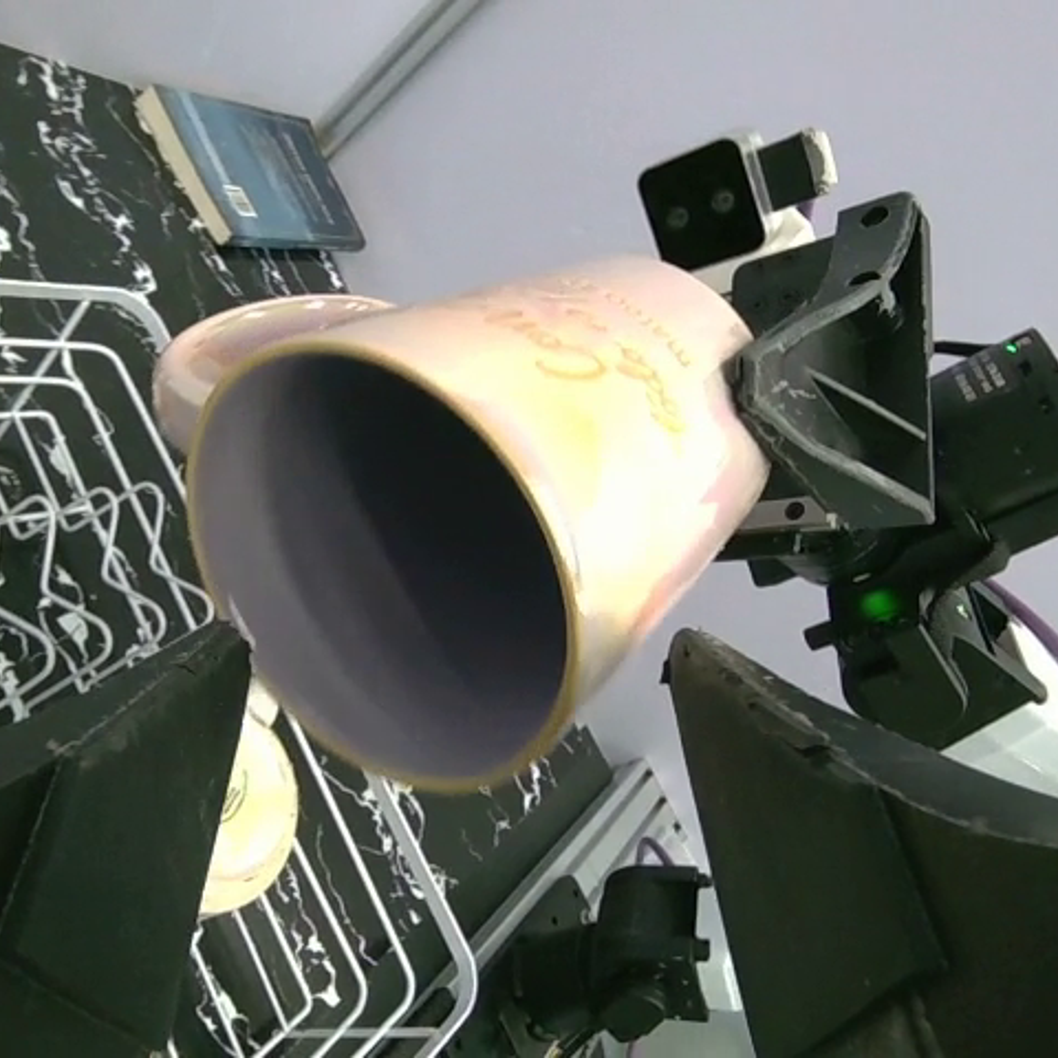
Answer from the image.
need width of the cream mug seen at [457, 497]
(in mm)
78 millimeters
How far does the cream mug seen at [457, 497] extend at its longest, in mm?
Somewhere around 119 millimeters.
